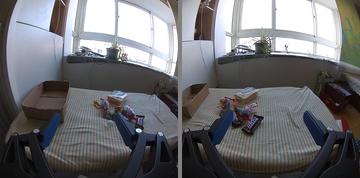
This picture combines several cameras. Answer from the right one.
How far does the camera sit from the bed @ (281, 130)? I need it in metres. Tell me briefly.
Along the camera's viewing axis, the bed @ (281, 130) is 0.247 m out.
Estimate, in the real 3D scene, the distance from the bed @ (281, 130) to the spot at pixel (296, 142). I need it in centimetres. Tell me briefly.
Going straight from the bed @ (281, 130) to the spot at pixel (296, 142) covers 6.7 cm.
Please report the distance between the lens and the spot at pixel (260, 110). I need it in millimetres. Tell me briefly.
Measured from the camera, the spot at pixel (260, 110) is 337 mm away.
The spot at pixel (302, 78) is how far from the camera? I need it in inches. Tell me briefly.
Measured from the camera, the spot at pixel (302, 78) is 35.2 in away.
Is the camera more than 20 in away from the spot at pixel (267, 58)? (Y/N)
Y
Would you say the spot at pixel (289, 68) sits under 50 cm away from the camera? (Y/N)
N
